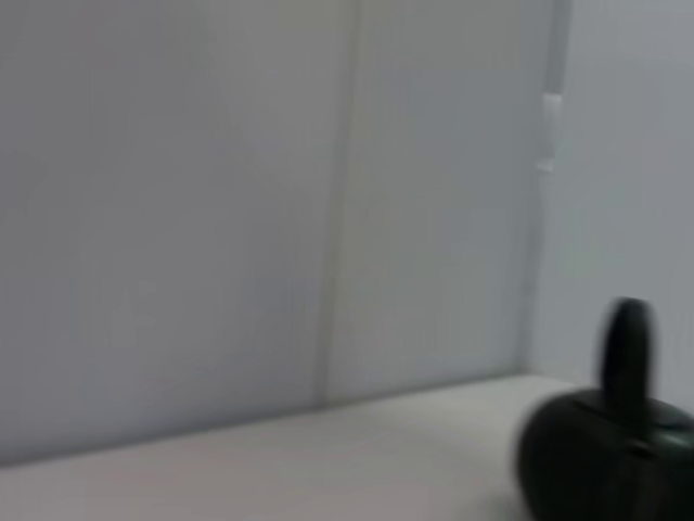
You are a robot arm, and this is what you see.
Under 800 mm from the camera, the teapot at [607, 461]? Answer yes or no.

yes

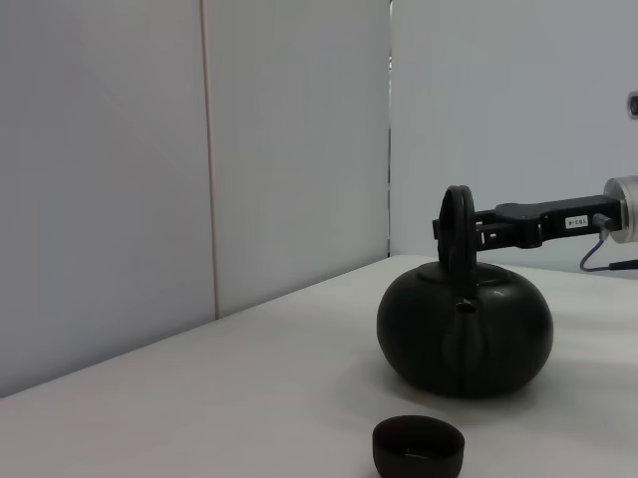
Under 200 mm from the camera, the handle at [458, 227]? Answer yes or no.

no

